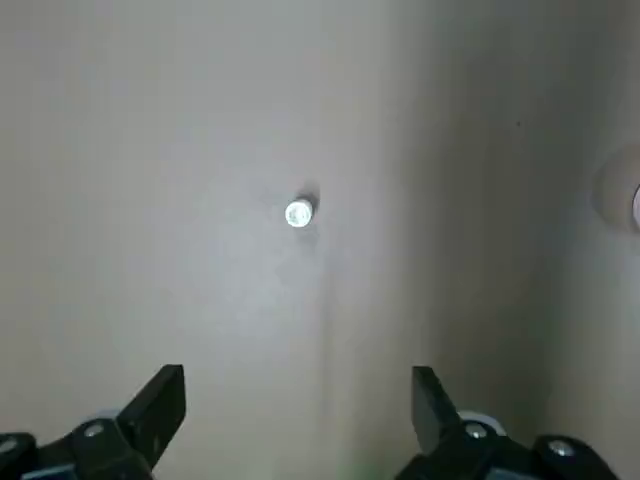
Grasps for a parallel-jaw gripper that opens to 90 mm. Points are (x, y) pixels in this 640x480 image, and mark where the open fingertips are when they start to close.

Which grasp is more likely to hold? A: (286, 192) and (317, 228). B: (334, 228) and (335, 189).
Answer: A

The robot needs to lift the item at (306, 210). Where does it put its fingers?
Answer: [[285, 199], [315, 223]]

